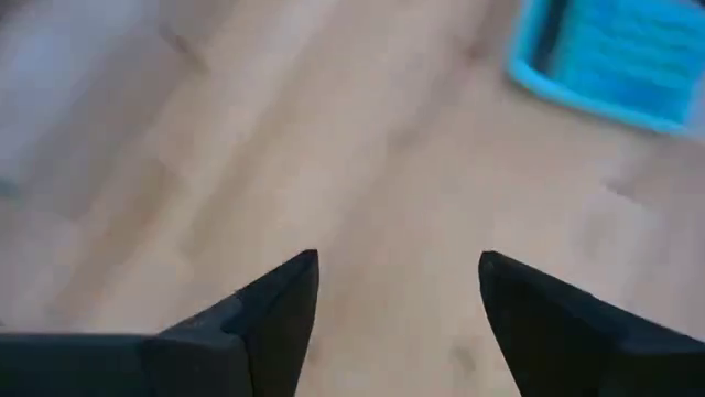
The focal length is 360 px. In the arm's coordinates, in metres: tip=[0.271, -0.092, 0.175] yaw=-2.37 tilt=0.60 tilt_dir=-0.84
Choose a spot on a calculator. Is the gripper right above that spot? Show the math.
Calculator: pixel (617, 55)
Going straight down, the gripper lands at: (362, 283)
Gap right in the image ≈ 0.215 m
Gap up in the image ≈ 0.185 m
Image right, in the arm's axes = (cos(yaw), sin(yaw)) = (cos(-2.37), sin(-2.37)) = (-0.717, -0.697)
Image up, in the arm's axes = (-sin(yaw), cos(yaw)) = (0.697, -0.717)
Move = gap right × image right + gap up × image up = 0.215 × (-0.717, -0.697) + 0.185 × (0.697, -0.717) = (-0.025, -0.282) m
Target = tip + move = (0.271, -0.092) + (-0.025, -0.282) = (0.246, -0.374) m
Distance to move = √((-0.025)² + (-0.282)²) = 0.283 m
Lined up (within 0.02 m)? 0.283 ≥ 0.02, so no
